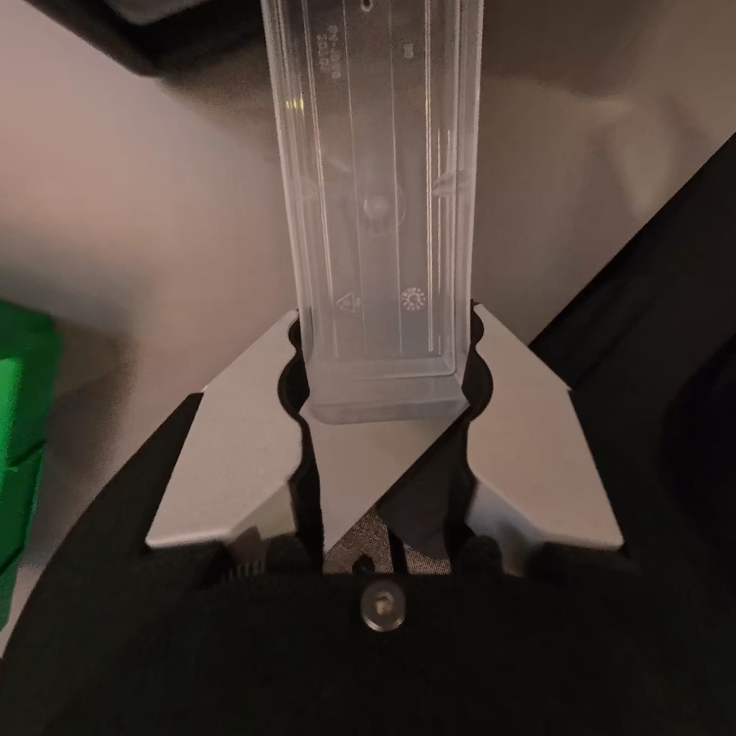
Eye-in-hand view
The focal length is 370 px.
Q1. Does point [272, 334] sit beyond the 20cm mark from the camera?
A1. No.

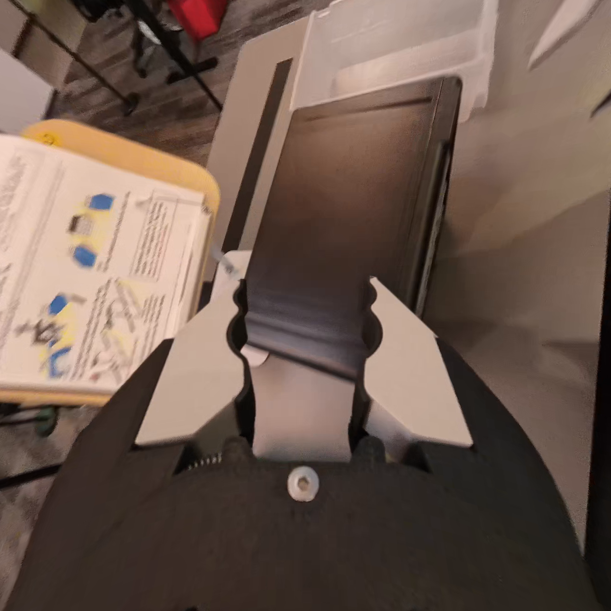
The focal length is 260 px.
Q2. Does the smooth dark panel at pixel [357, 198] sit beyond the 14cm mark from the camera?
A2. Yes.

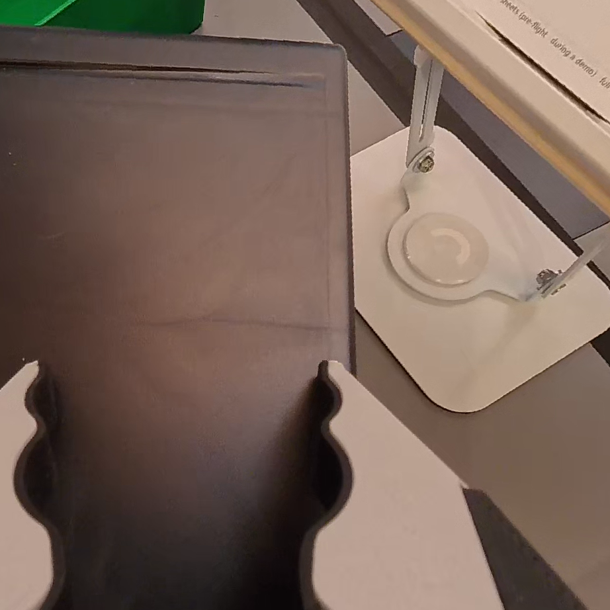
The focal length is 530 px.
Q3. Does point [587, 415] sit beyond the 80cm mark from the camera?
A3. No.

